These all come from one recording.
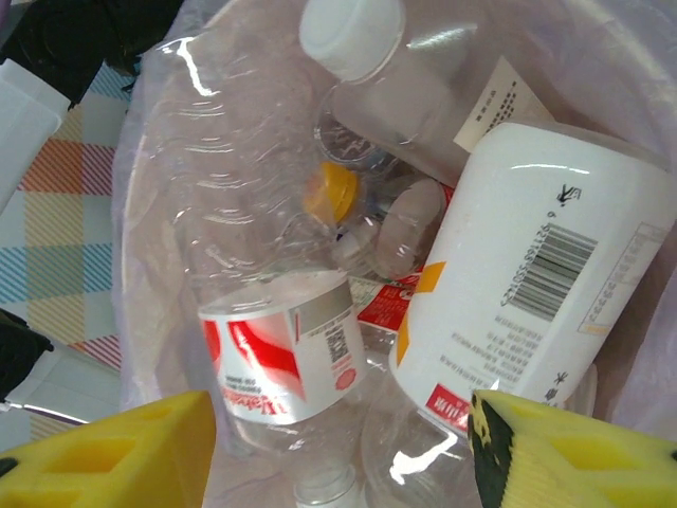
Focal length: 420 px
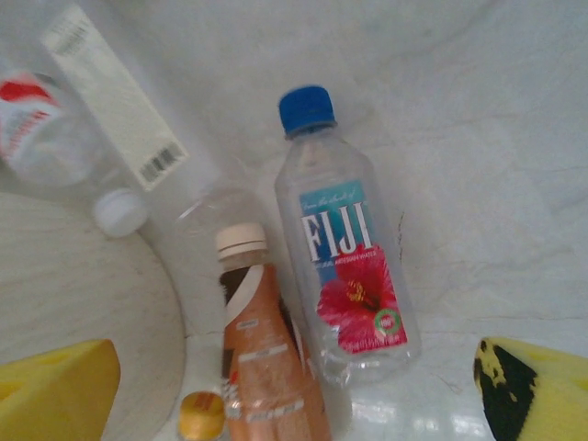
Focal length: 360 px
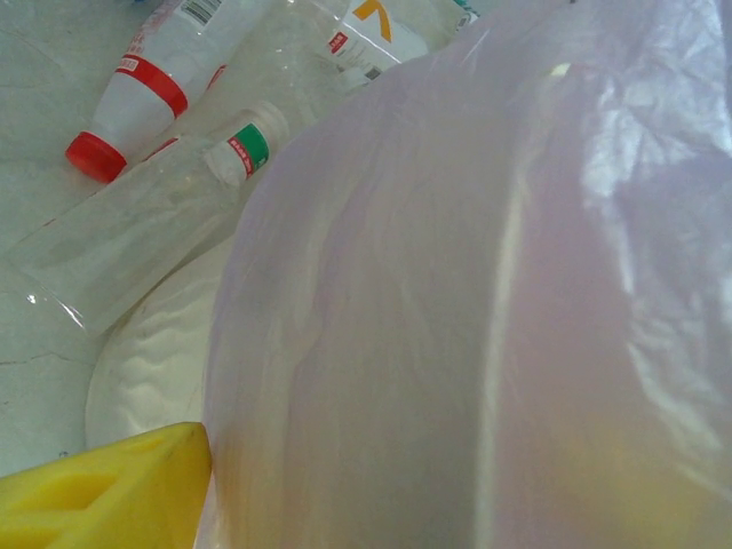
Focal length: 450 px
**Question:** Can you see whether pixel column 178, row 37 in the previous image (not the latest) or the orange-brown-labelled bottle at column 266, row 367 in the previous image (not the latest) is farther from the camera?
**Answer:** Of pixel column 178, row 37 in the previous image (not the latest) and the orange-brown-labelled bottle at column 266, row 367 in the previous image (not the latest), the one sitting further away is pixel column 178, row 37 in the previous image (not the latest).

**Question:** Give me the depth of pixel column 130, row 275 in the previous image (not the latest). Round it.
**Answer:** The z-distance from the camera to pixel column 130, row 275 in the previous image (not the latest) is 24 cm.

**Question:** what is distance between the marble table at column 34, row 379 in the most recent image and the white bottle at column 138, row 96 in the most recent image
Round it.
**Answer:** As the crow flies, the marble table at column 34, row 379 in the most recent image to the white bottle at column 138, row 96 in the most recent image is 18 cm.

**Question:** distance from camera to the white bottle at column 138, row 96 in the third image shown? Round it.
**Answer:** The white bottle at column 138, row 96 in the third image shown appears at a camera distance of 28 cm.

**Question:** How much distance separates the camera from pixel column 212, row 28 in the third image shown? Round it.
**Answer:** The distance from the camera to pixel column 212, row 28 in the third image shown is 30 cm.

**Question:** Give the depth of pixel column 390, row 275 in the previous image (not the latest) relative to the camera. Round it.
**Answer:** Pixel column 390, row 275 in the previous image (not the latest) is at a depth of 18 cm.

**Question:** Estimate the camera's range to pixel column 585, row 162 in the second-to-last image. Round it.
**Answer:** Along the camera's viewing axis, pixel column 585, row 162 in the second-to-last image is 20 cm out.

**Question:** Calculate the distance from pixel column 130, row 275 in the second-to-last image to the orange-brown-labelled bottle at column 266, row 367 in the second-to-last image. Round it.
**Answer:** The real-world distance between pixel column 130, row 275 in the second-to-last image and the orange-brown-labelled bottle at column 266, row 367 in the second-to-last image is approximately 11 cm.

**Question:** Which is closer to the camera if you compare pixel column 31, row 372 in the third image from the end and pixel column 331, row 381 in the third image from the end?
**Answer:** Of pixel column 31, row 372 in the third image from the end and pixel column 331, row 381 in the third image from the end, the lower depth value goes to pixel column 331, row 381 in the third image from the end.

